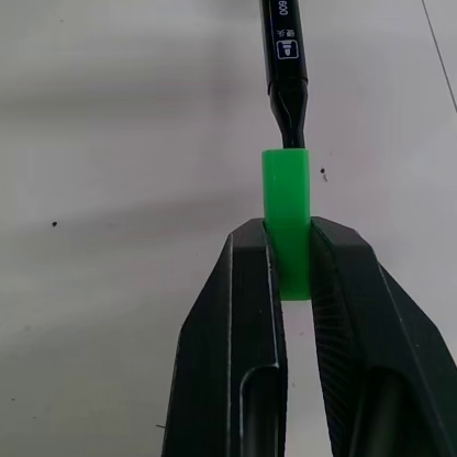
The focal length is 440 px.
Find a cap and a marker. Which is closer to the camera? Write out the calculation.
Cap: pixel (287, 222), depth ~ 9.5 cm
Marker: pixel (280, 34), depth ~ 12.1 cm
Depths: 9.5 < 12.1
Closer: cap
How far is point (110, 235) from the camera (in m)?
0.153
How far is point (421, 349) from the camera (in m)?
0.061
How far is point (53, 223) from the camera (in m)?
0.149
